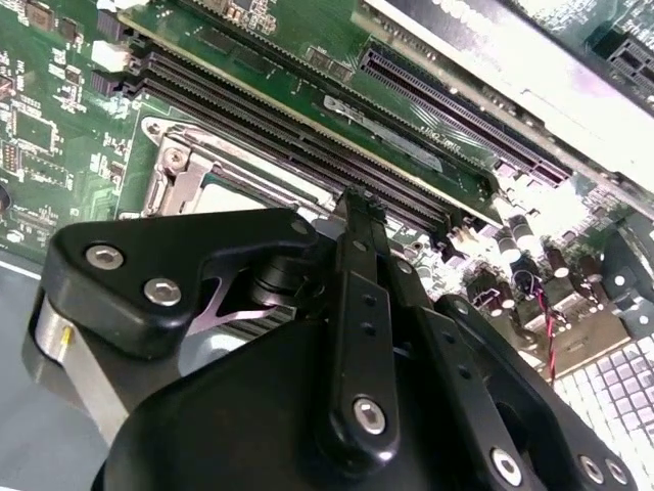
Camera-to-cover near (179, 179) range?
[A] 169 mm
[B] 114 mm
-> A
am i right that the spot at (539, 360) is further from camera than the spot at (193, 18)
[A] No
[B] Yes
-> B
Depth reading at the spot at (234, 264)?
[A] 94 mm
[B] 159 mm
[C] 269 mm
-> A
Give the depth of the spot at (513, 434) relative to the camera.
[A] 187 mm
[B] 88 mm
[C] 60 mm
[D] 128 mm
-> B
41 mm — is the spot at (72, 250) closer than that to the camera?
[A] No
[B] Yes
-> A
